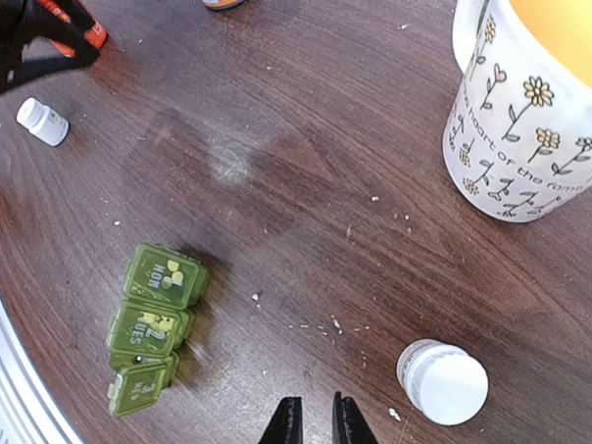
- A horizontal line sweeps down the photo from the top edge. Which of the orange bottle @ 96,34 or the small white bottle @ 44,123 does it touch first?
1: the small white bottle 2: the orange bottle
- 2
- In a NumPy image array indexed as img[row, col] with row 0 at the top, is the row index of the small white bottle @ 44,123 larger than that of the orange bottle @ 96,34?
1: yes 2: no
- 1
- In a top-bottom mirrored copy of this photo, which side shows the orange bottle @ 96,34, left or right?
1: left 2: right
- 1
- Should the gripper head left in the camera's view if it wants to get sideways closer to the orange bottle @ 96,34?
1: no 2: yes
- 2
